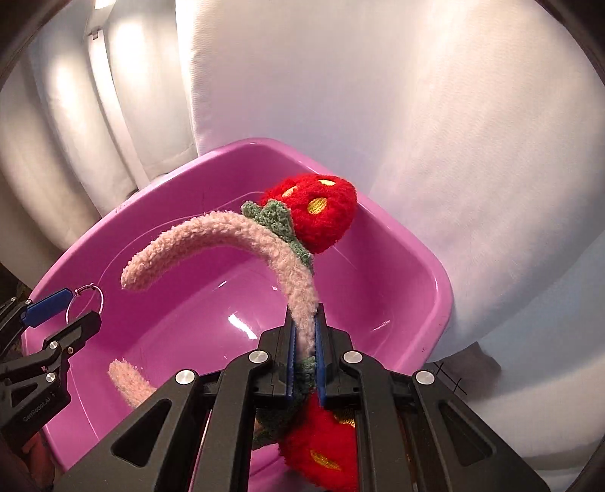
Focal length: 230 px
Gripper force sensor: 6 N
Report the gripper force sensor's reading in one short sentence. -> The gripper force sensor reads 6 N.
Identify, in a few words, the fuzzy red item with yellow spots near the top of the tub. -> A plush strawberry
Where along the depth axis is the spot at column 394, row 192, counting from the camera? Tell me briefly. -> 0.187 m from the camera.
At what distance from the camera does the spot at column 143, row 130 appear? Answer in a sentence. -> That's 0.297 m.
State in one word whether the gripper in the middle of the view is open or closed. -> Closed
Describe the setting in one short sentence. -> A pink plastic tub sits in a space surrounded by white fabric.
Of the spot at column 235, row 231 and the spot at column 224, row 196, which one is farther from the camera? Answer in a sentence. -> That's the spot at column 224, row 196.
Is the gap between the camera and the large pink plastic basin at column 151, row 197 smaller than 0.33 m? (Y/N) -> Y
